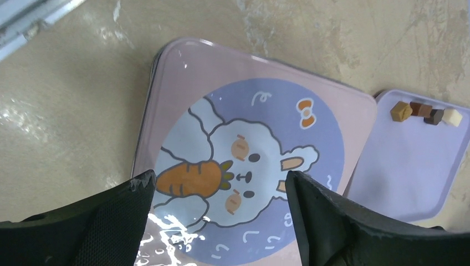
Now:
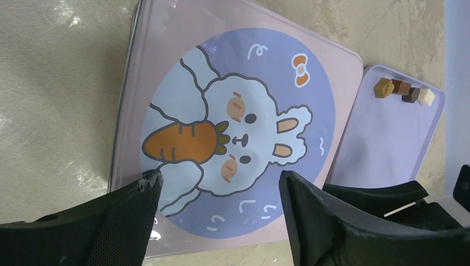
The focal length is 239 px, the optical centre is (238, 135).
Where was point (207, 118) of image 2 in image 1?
[212, 158]
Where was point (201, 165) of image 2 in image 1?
[207, 199]
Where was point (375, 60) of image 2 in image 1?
[391, 84]
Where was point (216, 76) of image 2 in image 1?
[221, 121]
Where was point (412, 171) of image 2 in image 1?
[440, 195]
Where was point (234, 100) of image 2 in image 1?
[238, 142]
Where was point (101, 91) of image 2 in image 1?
[124, 130]
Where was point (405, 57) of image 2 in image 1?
[425, 79]
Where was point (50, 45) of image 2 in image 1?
[84, 95]
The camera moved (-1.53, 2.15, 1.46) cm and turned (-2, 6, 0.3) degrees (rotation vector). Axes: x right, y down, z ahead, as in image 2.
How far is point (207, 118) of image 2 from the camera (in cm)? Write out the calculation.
Match in image 1: (212, 158)
Lens distortion: small
Without the rotation = (212, 158) rotated by (2, -6, -0.3) degrees = (186, 150)
Parallax in y = 150 - 118 = 32 px
Pixels from centre = 150 - 135 = 15 px
Depth = (focal length * move down - pixels from centre * move ahead) / parallax = (239 * 2.15 - 15 * 1.46) / 32 = (513.85 - 21.9) / 32 = 491.95 / 32 = 15.4 cm
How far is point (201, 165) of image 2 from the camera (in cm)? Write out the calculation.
Match in image 1: (207, 199)
Lens distortion: small
Without the rotation = (207, 199) rotated by (2, -6, -0.3) degrees = (182, 191)
Parallax in y = 191 - 165 = 26 px
Pixels from centre = 191 - 135 = 56 px
Depth = (focal length * move down - pixels from centre * move ahead) / parallax = (239 * 2.15 - 56 * 1.46) / 26 = (513.85 - 81.76) / 26 = 432.09 / 26 = 16.6 cm
